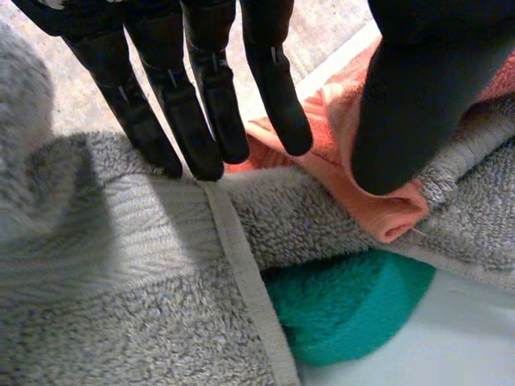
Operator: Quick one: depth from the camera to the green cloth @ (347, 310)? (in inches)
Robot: 4 in
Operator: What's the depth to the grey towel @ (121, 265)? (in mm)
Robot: 101 mm
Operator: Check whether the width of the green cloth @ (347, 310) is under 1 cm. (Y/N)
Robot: N
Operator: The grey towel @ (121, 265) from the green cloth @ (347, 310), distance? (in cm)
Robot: 8 cm
